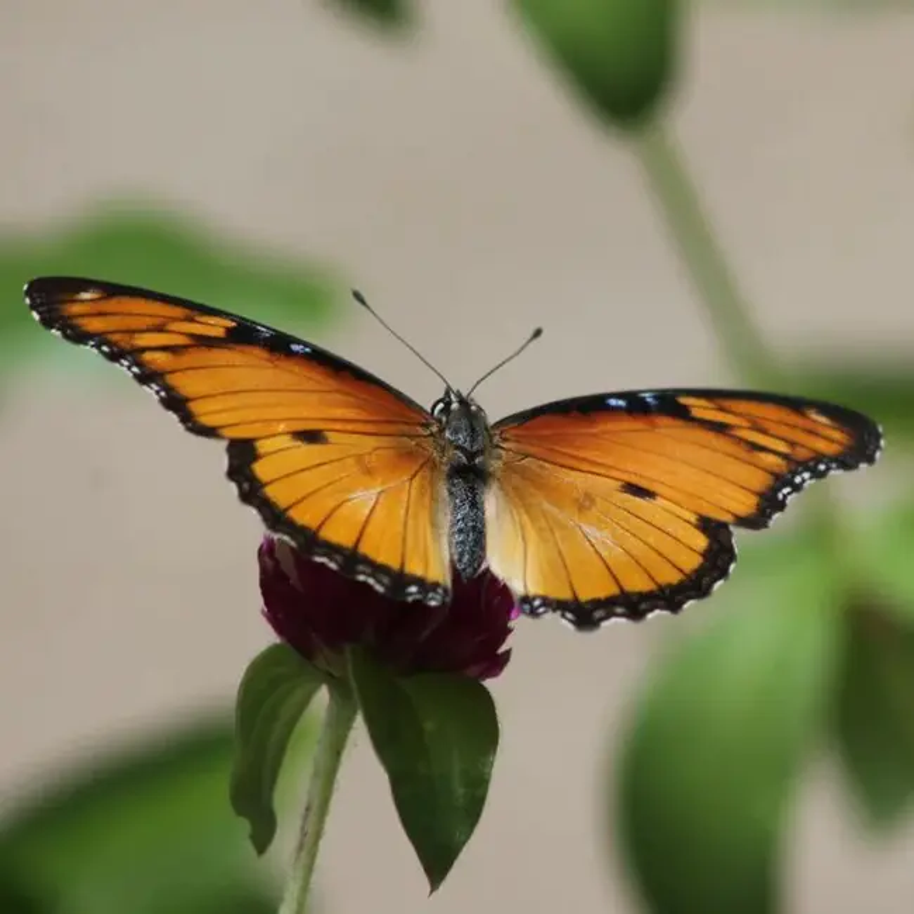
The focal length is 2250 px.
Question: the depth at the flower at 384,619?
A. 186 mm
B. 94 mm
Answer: A. 186 mm

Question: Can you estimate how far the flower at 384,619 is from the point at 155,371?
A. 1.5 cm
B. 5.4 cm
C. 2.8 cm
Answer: C. 2.8 cm

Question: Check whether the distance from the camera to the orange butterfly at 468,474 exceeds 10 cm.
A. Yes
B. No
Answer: A. Yes

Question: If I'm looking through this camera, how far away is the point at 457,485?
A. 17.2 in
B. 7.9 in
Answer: B. 7.9 in

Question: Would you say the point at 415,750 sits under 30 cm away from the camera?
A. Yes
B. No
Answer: A. Yes

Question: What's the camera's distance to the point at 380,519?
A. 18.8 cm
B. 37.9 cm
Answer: A. 18.8 cm

